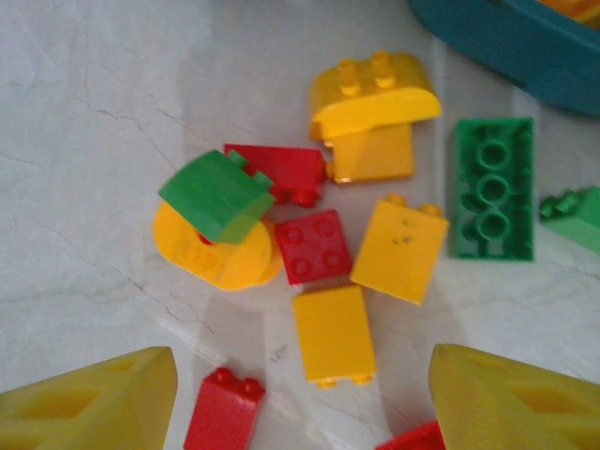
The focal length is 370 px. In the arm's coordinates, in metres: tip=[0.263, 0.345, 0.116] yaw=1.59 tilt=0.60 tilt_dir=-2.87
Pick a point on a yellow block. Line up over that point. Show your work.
Yellow block: pixel (335, 332)
Spot straight below the gripper: (328, 324)
Gap right in the picture: about 0.003 m
Gap up in the picture: about -0.004 m
Picture right, in the arm's axes = (cos(yaw), sin(yaw)) = (cos(1.59), sin(1.59)) = (-0.019, 1.000)
Picture up, in the arm's axes = (-sin(yaw), cos(yaw)) = (-1.000, -0.019)
Move = gap right * picture right + gap up * picture up = 0.003 * (-0.019, 1.000) + (-0.004) * (-1.000, -0.019) = (0.004, 0.003) m
New position = tip + move = (0.263, 0.345) + (0.004, 0.003) = (0.267, 0.348) m
Length of the move = sqrt(0.004^2 + 0.003^2) = 0.005 m
Lined up to begin with (within 0.02 m)? 0.005 < 0.02, so yes
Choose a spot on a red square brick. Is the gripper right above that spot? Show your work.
Red square brick: pixel (311, 246)
Spot straight below the gripper: (328, 324)
Gap right in the picture: about -0.009 m
Gap up in the picture: about 0.035 m
Picture right, in the arm's axes = (cos(yaw), sin(yaw)) = (cos(1.59), sin(1.59)) = (-0.019, 1.000)
Picture up, in the arm's axes = (-sin(yaw), cos(yaw)) = (-1.000, -0.019)
Move = gap right * picture right + gap up * picture up = -0.009 * (-0.019, 1.000) + 0.035 * (-1.000, -0.019) = (-0.035, -0.010) m
New position = tip + move = (0.263, 0.345) + (-0.035, -0.010) = (0.228, 0.335) m
Length of the move = sqrt((-0.035)^2 + (-0.010)^2) = 0.036 m
Lined up (within 0.02 m)? 0.036 >= 0.02, so no
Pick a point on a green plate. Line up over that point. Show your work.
Green plate: pixel (494, 187)
Spot straight below the gripper: (328, 324)
Gap right in the picture: about 0.075 m
Gap up in the picture: about 0.060 m
Picture right, in the arm's axes = (cos(yaw), sin(yaw)) = (cos(1.59), sin(1.59)) = (-0.019, 1.000)
Picture up, in the arm's axes = (-sin(yaw), cos(yaw)) = (-1.000, -0.019)
Move = gap right * picture right + gap up * picture up = 0.075 * (-0.019, 1.000) + 0.060 * (-1.000, -0.019) = (-0.061, 0.074) m
New position = tip + move = (0.263, 0.345) + (-0.061, 0.074) = (0.202, 0.419) m
Length of the move = sqrt((-0.061)^2 + 0.074^2) = 0.096 m
Lined up to begin with (within 0.02 m)? 0.096 >= 0.02, so no
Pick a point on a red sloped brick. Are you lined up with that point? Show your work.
Red sloped brick: pixel (223, 409)
Spot straight below the gripper: (328, 324)
Gap right in the picture: about -0.056 m
Gap up in the picture: about -0.046 m
Picture right, in the arm's axes = (cos(yaw), sin(yaw)) = (cos(1.59), sin(1.59)) = (-0.019, 1.000)
Picture up, in the arm's axes = (-sin(yaw), cos(yaw)) = (-1.000, -0.019)
Move = gap right * picture right + gap up * picture up = -0.056 * (-0.019, 1.000) + (-0.046) * (-1.000, -0.019) = (0.047, -0.055) m
New position = tip + move = (0.263, 0.345) + (0.047, -0.055) = (0.310, 0.290) m
Length of the move = sqrt(0.047^2 + (-0.055)^2) = 0.072 m
Lined up (within 0.02 m)? 0.072 >= 0.02, so no
